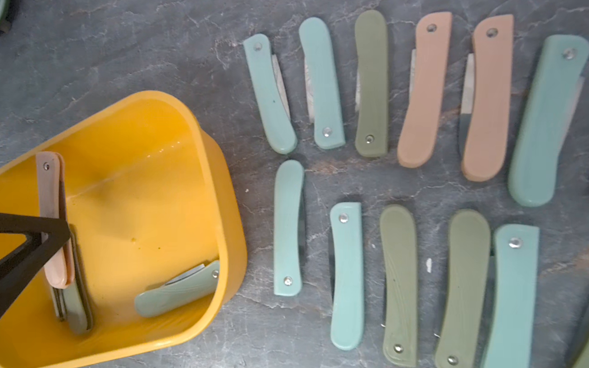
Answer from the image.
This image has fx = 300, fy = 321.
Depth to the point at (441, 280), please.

approximately 215 mm

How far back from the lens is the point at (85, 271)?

approximately 284 mm

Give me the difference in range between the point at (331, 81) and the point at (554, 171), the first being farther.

approximately 42 mm

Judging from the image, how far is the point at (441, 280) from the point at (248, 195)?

approximately 155 mm

